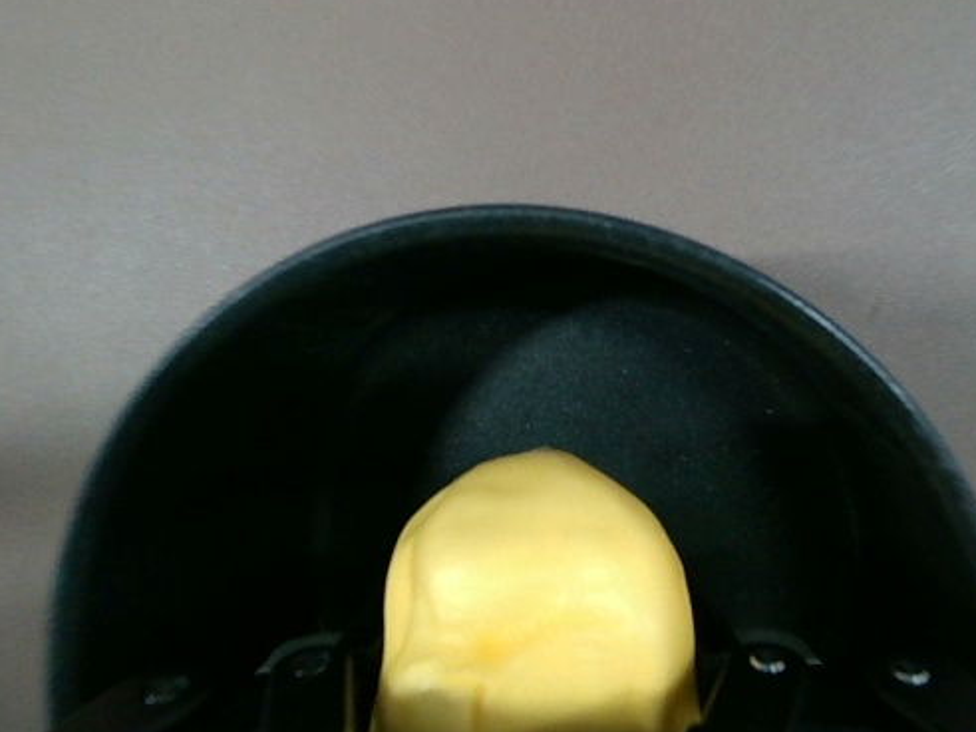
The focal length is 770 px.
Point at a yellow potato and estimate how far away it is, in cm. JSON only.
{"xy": [535, 613], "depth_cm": 11.2}
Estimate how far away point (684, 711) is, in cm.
10.5
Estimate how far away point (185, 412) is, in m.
0.143
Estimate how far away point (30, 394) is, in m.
0.234
